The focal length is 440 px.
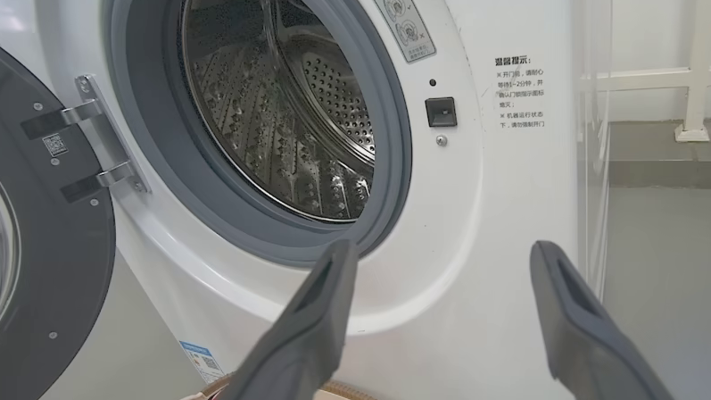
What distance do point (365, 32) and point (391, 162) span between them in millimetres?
102

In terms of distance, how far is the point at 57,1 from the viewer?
0.459 meters

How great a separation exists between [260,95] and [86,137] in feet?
0.949

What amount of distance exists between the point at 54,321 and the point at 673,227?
3.206ft

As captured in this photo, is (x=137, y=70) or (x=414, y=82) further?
(x=137, y=70)

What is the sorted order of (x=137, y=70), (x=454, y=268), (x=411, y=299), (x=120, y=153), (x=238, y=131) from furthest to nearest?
(x=238, y=131), (x=120, y=153), (x=137, y=70), (x=411, y=299), (x=454, y=268)

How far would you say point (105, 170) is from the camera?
0.526m

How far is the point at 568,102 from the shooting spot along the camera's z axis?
0.241 m

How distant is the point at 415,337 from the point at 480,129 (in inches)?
8.90

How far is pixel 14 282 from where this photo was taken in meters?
0.475

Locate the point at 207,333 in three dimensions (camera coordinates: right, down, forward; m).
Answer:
(-0.198, 0.182, 0.639)

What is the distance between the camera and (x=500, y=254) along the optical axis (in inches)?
12.67

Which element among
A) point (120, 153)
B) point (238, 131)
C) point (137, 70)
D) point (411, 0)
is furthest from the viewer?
point (238, 131)

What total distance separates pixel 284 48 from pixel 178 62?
28.2 cm

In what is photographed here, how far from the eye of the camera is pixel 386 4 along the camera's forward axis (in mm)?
288

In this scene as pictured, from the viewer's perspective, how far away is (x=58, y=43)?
1.601 feet

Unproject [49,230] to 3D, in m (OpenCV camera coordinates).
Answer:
(-0.309, 0.031, 0.492)

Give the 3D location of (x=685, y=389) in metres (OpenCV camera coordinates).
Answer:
(0.427, 0.251, 0.504)

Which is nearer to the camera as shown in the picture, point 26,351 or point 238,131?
point 26,351

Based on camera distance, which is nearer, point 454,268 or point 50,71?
point 454,268

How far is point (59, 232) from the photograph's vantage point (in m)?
0.500

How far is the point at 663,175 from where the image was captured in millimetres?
860

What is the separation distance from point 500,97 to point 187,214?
0.411m
